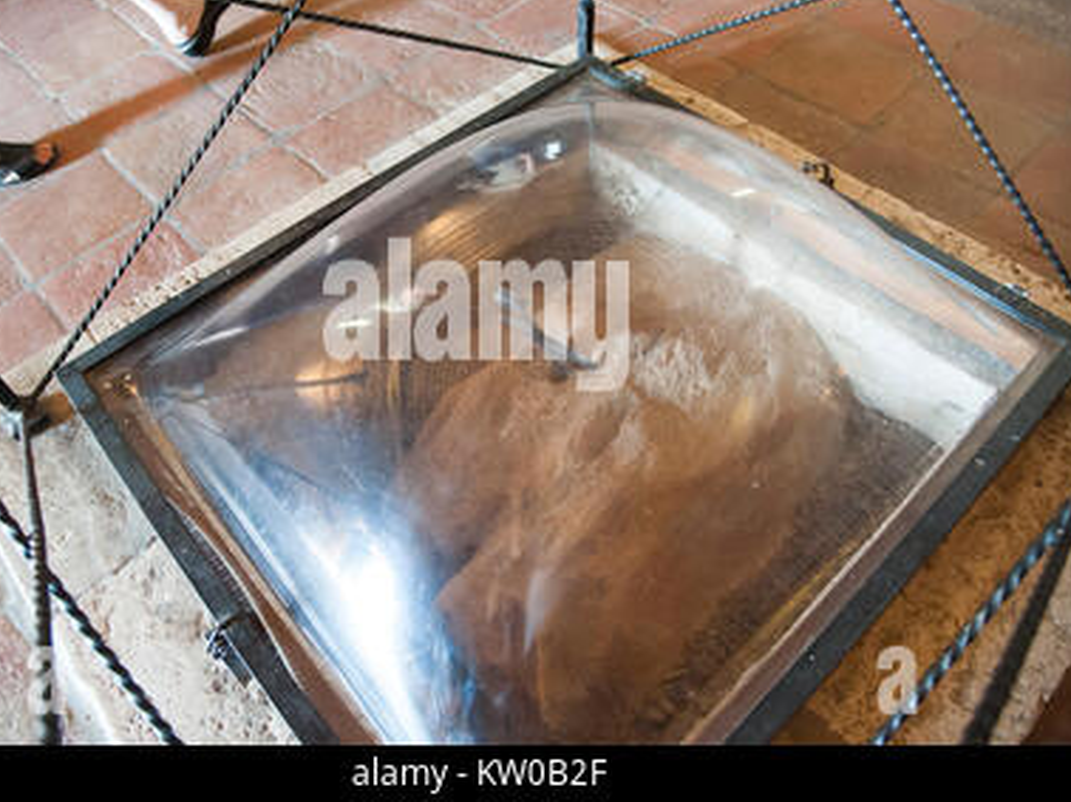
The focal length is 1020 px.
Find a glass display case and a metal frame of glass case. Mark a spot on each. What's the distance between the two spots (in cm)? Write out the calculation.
Glass display case: pixel (573, 426), depth ≈ 126.6 cm
Metal frame of glass case: pixel (783, 690), depth ≈ 104.9 cm
Difference across the image ≈ 32.1 cm
Depth difference = 126.6 - 104.9 = 21.7 cm
Straight-line distance = √(difference across the image² + depth difference²) = √(32.1² + 21.7²) = 38.7 cm
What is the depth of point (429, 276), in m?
1.340
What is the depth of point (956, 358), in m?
1.241
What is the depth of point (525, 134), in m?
1.424
